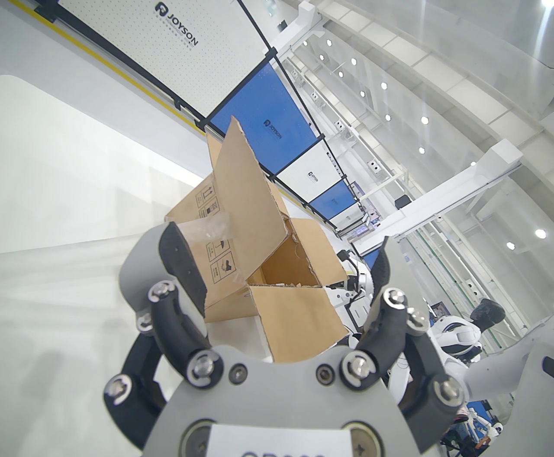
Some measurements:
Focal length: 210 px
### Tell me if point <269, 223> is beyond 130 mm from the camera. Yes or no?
Yes.

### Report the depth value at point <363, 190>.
687 cm from the camera.

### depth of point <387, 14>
I'd estimate 567 cm.

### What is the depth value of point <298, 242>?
Looks like 58 cm.

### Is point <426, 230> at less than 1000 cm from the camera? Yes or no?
Yes.

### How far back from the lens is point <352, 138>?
Maybe 710 cm.

